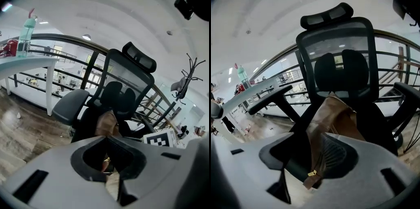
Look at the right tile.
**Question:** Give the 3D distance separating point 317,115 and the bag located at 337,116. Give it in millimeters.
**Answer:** 72

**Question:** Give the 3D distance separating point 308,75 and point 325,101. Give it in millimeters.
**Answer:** 230

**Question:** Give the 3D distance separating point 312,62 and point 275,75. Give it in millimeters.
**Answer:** 697

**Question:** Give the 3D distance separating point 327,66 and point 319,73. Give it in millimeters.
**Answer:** 62

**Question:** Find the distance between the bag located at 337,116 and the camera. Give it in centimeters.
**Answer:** 22

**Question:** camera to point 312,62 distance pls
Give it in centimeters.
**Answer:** 35

